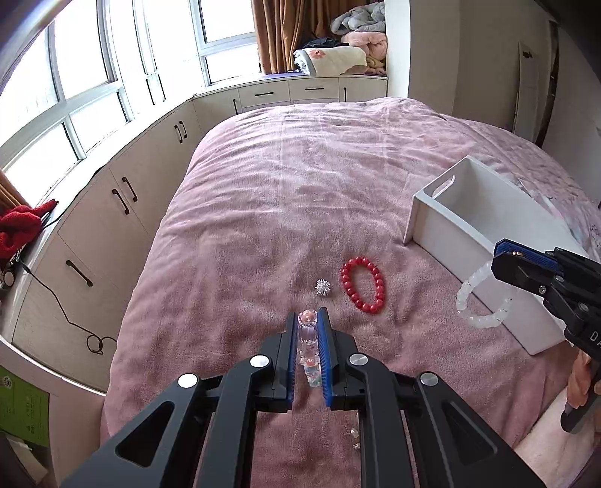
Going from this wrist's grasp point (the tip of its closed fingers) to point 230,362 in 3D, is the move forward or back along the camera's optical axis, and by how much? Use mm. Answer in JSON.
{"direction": "forward", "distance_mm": 101}

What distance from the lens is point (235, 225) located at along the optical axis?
13.82 inches

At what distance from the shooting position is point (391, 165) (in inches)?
16.95

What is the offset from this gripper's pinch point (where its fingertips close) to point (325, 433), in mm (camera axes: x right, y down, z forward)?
(23, 143, 55)

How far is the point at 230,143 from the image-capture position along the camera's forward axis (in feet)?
1.811

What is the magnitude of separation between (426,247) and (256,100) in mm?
1597

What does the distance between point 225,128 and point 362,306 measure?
67.0 centimetres

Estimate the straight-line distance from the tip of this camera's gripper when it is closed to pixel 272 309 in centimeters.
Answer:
14.7

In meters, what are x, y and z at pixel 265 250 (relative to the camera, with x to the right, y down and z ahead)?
(-0.053, -0.013, 0.321)

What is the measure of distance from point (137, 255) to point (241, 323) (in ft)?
2.719

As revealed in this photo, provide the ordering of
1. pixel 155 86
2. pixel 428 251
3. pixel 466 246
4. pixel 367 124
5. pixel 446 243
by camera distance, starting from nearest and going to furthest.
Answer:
pixel 466 246 < pixel 446 243 < pixel 428 251 < pixel 367 124 < pixel 155 86

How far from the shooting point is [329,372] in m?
0.076

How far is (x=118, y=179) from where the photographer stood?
65.1 cm

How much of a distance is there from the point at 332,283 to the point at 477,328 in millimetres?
208

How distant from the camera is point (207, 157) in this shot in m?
0.542

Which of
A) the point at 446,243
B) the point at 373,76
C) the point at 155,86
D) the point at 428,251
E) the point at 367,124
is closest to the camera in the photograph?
the point at 446,243

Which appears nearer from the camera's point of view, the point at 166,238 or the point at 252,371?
the point at 252,371

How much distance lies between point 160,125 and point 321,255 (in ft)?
3.984

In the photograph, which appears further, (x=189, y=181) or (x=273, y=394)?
(x=189, y=181)

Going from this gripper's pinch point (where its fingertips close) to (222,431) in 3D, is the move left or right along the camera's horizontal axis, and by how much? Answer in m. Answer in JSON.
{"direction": "left", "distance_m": 0.022}

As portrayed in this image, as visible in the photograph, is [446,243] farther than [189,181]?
No

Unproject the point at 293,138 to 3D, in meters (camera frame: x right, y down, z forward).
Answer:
(-0.022, -0.301, 0.522)

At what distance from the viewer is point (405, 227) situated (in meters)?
0.339

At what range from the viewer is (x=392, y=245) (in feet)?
1.039

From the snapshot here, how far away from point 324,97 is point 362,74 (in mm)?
351

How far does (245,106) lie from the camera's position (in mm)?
1361

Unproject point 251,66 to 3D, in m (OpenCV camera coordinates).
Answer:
(-0.478, -1.795, 1.549)
